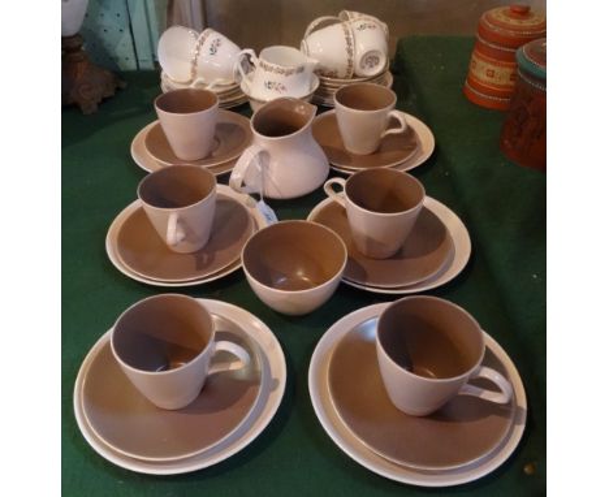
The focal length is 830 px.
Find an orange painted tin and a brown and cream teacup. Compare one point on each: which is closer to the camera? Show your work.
Orange painted tin: pixel (500, 53), depth ~ 98.8 cm
Brown and cream teacup: pixel (169, 349), depth ~ 70.7 cm
Compare the depths: 70.7 < 98.8
Closer to the camera: brown and cream teacup
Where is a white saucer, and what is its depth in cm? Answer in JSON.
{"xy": [376, 459], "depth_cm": 64.8}
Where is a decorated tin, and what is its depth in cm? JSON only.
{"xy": [527, 109], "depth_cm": 88.8}
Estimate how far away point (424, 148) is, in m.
0.989
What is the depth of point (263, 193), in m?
0.894
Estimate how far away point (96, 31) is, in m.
1.136
